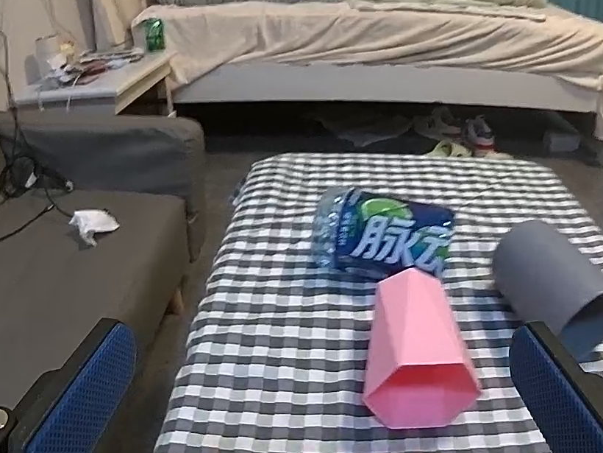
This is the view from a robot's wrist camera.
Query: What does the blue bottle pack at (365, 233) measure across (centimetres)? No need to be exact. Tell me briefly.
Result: Close to 7 centimetres.
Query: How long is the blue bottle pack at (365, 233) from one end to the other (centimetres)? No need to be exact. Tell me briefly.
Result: 11 centimetres.
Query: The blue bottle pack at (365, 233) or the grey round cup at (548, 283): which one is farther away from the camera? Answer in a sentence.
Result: The blue bottle pack is further away.
